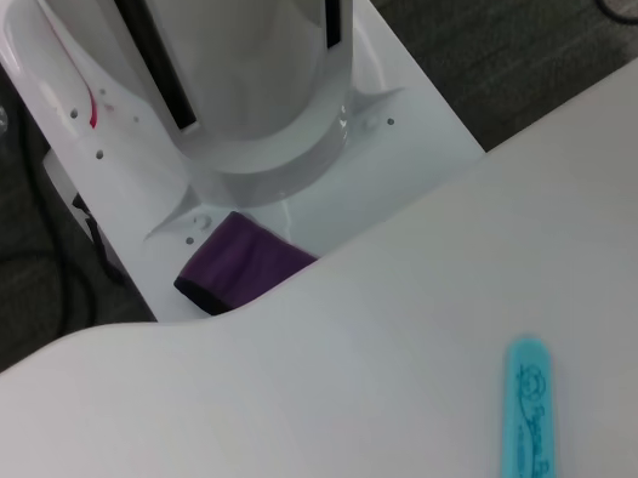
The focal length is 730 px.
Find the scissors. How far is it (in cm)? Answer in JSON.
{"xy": [529, 436], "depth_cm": 23.6}
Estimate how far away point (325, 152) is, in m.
0.776
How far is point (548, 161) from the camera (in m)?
0.273
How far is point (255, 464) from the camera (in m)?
0.235
